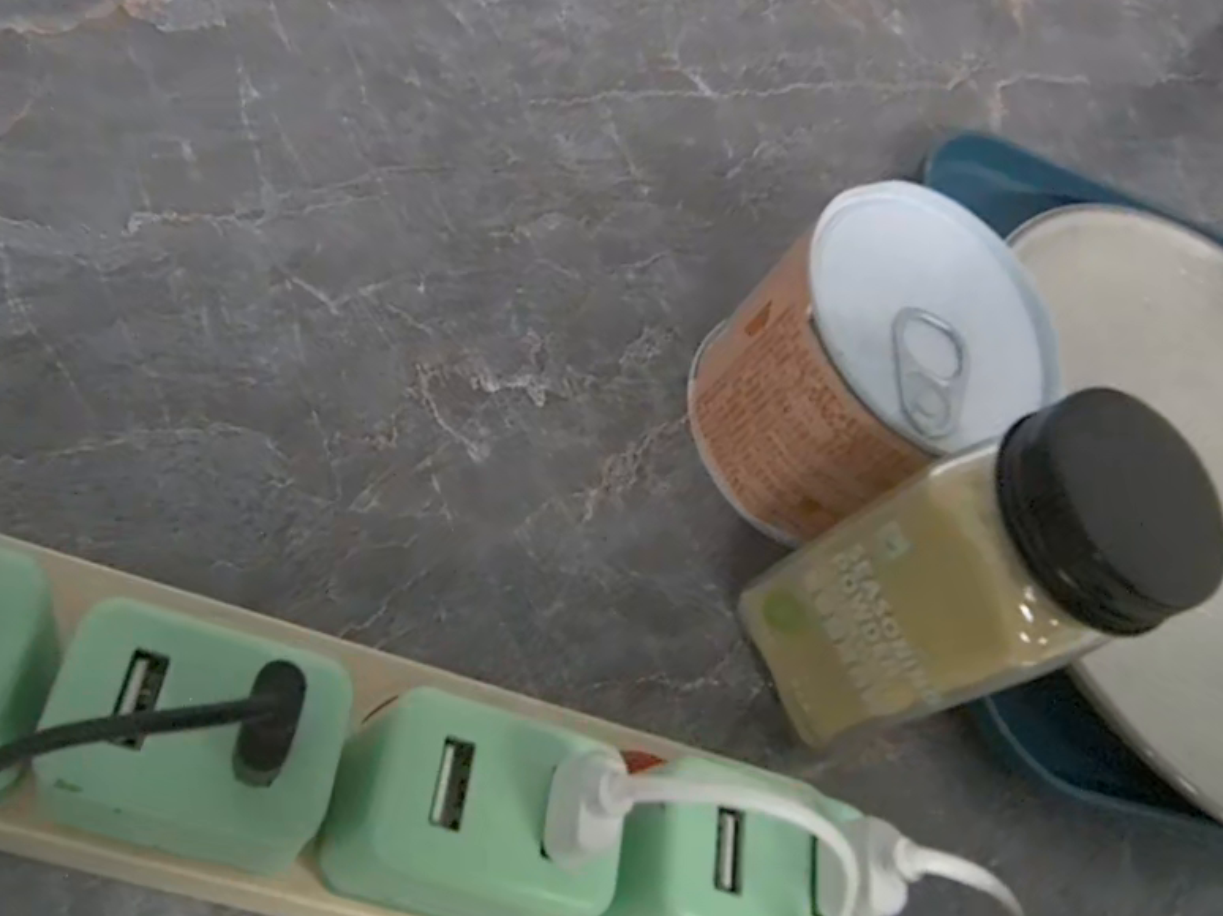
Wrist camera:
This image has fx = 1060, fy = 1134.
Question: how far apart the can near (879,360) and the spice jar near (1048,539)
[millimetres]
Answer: 70 millimetres

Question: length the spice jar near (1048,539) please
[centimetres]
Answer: 10.3 centimetres

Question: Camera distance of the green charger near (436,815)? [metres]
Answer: 0.157 metres

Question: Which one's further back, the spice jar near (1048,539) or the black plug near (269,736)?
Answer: the spice jar

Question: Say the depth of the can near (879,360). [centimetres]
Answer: 25.3 centimetres

